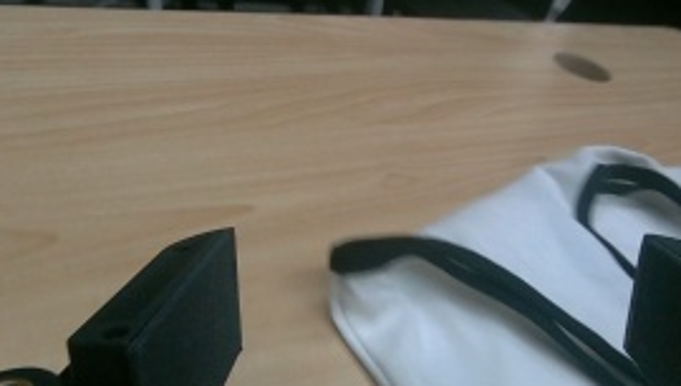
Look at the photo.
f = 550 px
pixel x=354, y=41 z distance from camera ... 15 in
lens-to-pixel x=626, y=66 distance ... 18 in
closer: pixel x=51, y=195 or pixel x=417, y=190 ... pixel x=51, y=195
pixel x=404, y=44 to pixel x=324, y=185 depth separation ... 6 in
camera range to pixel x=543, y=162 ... 12 in
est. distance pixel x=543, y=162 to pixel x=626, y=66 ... 9 in
